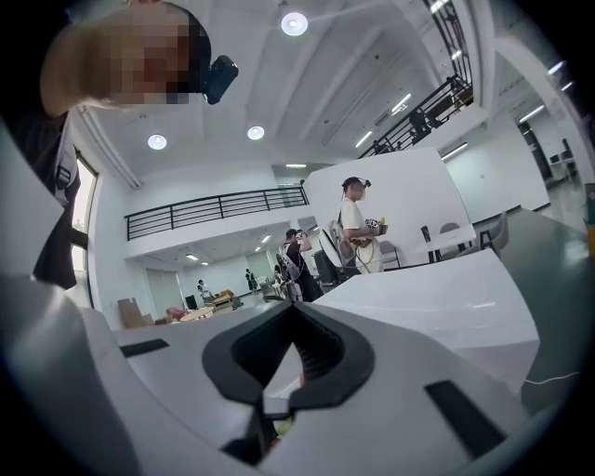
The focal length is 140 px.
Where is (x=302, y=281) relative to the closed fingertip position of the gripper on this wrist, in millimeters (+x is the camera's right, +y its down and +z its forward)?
(98, 567, 1702)

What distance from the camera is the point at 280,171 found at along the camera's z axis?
17.231 ft

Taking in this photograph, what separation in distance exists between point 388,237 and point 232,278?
6867 mm

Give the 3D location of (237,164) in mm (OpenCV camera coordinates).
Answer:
(-2081, -2527, 4496)

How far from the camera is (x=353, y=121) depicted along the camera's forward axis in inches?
182.21

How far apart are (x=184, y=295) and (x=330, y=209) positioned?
7.69 m

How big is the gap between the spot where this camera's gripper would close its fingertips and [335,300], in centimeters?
28.9

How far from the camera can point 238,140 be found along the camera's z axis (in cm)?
458.2

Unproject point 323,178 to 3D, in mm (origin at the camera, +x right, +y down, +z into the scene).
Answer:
(840, -1748, 4102)

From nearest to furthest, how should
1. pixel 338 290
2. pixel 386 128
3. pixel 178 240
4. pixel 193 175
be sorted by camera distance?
pixel 338 290
pixel 178 240
pixel 193 175
pixel 386 128

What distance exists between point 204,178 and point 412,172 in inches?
218.84

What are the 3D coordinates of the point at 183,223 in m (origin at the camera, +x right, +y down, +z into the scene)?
(-3.288, -0.326, 3.466)

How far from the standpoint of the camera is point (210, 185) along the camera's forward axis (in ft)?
13.14

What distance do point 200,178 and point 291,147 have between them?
379.6 cm

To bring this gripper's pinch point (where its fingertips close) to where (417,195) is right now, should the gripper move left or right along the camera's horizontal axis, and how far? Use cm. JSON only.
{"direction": "right", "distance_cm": 225.3}

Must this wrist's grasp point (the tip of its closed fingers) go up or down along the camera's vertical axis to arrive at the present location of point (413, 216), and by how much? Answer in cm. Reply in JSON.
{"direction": "up", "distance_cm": 40.6}

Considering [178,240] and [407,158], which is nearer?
[407,158]

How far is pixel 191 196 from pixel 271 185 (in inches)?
104.84

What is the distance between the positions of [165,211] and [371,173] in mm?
5622

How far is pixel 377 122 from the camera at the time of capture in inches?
179.83

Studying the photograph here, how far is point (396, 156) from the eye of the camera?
2205 mm

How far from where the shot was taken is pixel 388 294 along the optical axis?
0.866 feet

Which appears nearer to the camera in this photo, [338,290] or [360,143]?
[338,290]

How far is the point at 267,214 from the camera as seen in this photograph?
14.532 feet

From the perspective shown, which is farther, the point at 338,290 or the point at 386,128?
the point at 386,128

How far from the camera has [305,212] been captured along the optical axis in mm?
4949

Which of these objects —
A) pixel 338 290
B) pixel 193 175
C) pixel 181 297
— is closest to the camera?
pixel 338 290
